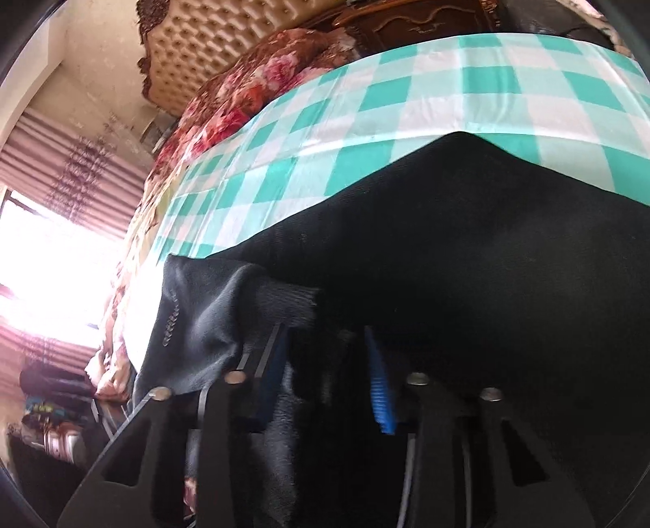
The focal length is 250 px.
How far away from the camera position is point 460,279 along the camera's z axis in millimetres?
108

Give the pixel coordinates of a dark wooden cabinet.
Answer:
(414, 24)

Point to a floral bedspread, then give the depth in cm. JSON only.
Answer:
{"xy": [252, 94], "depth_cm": 68.7}

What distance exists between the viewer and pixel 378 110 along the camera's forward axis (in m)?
0.214

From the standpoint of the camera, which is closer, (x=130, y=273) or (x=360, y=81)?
(x=360, y=81)

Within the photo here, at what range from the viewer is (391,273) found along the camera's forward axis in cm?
12.9

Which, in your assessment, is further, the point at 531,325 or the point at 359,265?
the point at 359,265

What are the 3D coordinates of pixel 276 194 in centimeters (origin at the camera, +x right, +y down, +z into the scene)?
(-5.4, -8.1, 26.3)

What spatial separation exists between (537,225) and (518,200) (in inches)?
0.59

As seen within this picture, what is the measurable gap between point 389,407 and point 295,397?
56 millimetres

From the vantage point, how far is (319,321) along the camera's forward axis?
0.127 m

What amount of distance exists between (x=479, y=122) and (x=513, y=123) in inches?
1.12

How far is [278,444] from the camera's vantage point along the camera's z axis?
3.96 inches

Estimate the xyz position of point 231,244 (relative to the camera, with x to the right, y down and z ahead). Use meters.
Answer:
(-0.115, -0.030, 0.288)

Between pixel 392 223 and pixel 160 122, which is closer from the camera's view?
pixel 392 223

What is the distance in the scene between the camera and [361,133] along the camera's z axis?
21.5 centimetres

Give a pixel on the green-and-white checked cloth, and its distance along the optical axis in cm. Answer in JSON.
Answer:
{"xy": [406, 106], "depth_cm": 19.3}

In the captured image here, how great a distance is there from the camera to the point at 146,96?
1.426 metres

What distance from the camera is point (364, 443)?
0.345 feet

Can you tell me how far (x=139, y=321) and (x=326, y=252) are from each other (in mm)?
564

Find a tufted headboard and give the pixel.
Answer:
(211, 44)

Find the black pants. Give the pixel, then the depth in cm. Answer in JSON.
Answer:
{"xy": [466, 252], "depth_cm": 10.8}
